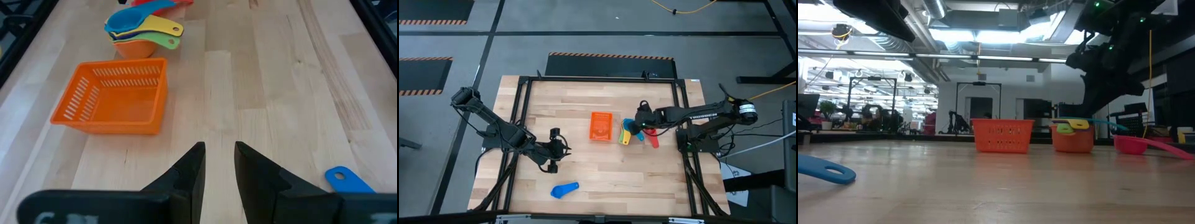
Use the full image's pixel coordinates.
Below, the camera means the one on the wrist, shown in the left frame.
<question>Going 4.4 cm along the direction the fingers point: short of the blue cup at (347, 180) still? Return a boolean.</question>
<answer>true</answer>
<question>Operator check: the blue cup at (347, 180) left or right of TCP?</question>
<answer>right</answer>
